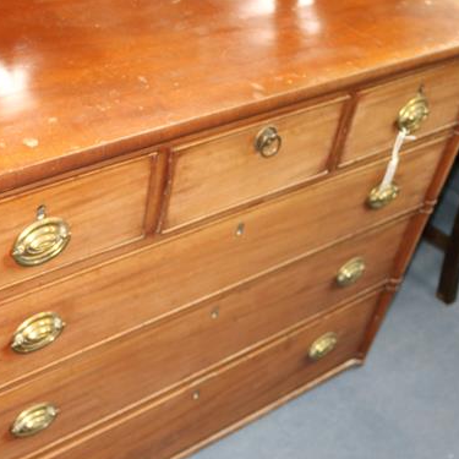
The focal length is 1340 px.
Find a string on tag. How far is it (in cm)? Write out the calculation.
Position in the image: (394, 158)
Edges: (382, 190), (405, 131)
Size in pixels = √((405 - 382)² + (190 - 131)²) = 63 px
Real size ≈ 13.1 cm
Distance = focal length · real size / size in pixels = 1340 · 13.1 / 63 = 278.6 cm
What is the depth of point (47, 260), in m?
2.275
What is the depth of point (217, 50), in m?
2.457
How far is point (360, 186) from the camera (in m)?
2.794
